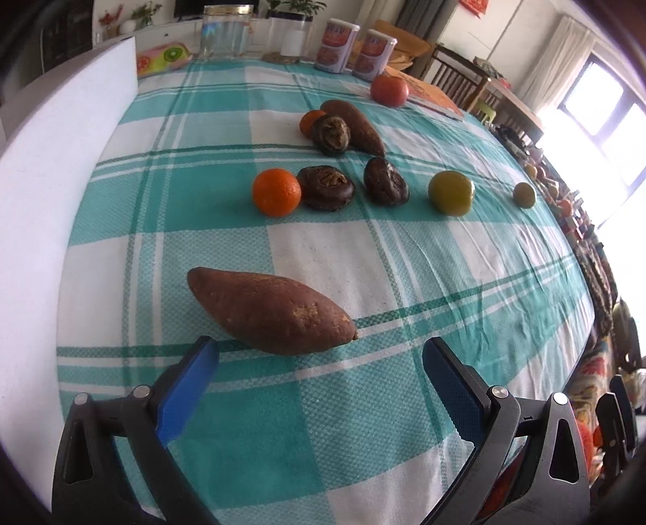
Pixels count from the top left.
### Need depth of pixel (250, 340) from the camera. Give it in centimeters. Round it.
11 cm

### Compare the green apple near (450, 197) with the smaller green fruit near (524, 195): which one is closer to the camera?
The green apple

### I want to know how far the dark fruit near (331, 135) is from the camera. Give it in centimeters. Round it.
21 cm

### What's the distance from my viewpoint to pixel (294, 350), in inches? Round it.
5 in

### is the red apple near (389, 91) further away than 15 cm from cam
Yes

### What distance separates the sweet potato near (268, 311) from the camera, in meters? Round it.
0.11 m

